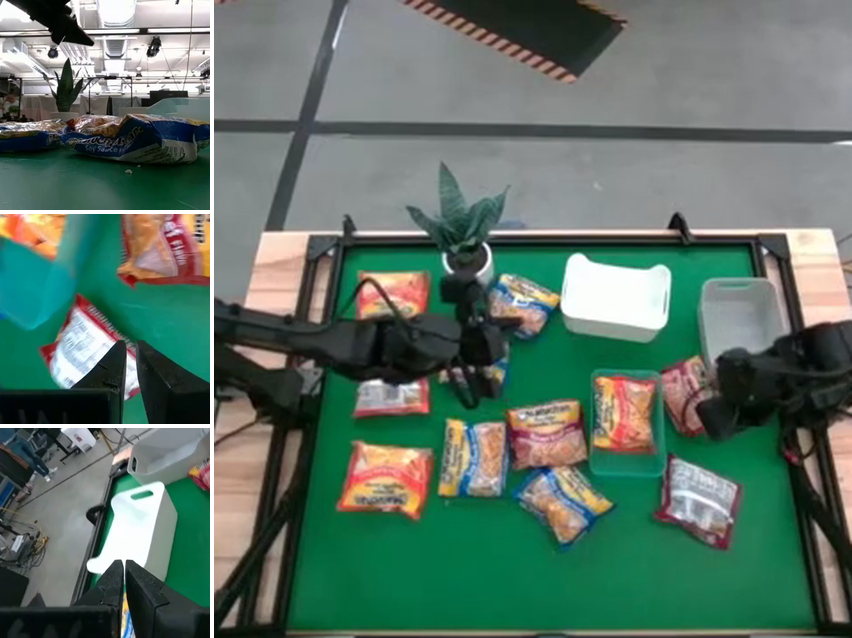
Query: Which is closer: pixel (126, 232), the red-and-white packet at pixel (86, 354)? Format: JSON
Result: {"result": "pixel (126, 232)"}
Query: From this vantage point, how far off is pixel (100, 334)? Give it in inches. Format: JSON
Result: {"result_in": 7.9}
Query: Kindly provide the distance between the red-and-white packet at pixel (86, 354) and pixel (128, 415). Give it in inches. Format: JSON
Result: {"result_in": 5.6}
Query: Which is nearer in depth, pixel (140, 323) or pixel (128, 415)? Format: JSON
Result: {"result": "pixel (140, 323)"}
